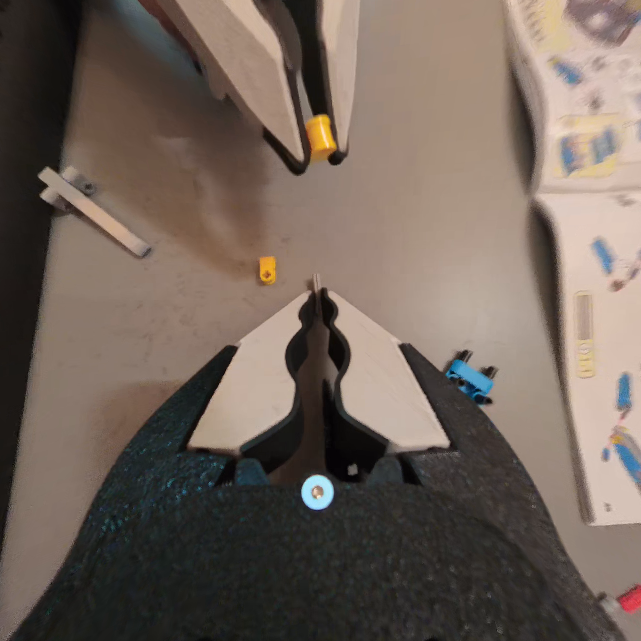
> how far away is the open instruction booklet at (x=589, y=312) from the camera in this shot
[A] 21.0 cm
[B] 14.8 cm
B
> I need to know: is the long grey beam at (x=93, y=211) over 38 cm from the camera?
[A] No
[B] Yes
A
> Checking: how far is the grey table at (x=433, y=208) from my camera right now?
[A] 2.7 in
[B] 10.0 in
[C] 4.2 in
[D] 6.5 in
D
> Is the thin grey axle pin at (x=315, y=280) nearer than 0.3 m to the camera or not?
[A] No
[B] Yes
B
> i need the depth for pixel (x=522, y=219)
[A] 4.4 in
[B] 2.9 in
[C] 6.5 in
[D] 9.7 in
C
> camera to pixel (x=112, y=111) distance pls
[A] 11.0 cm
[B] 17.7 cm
B
